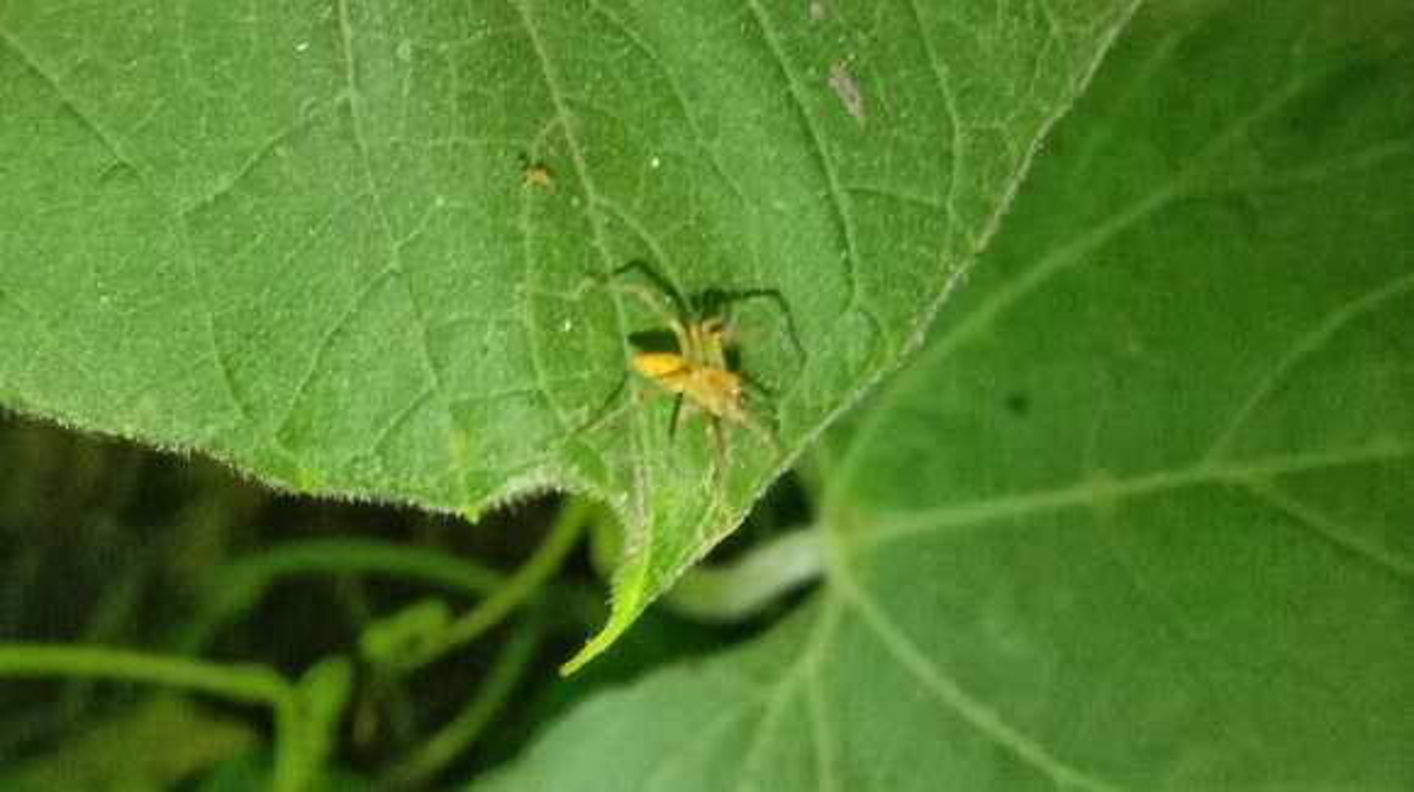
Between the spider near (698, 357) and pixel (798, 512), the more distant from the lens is pixel (798, 512).
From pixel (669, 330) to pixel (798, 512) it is 2.8 inches.
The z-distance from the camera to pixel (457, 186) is 8.4 inches.
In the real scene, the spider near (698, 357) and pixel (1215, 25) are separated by 2.6 inches, point to point.
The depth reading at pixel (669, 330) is 8.4 inches.
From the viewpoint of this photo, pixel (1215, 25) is 9.8 inches away.
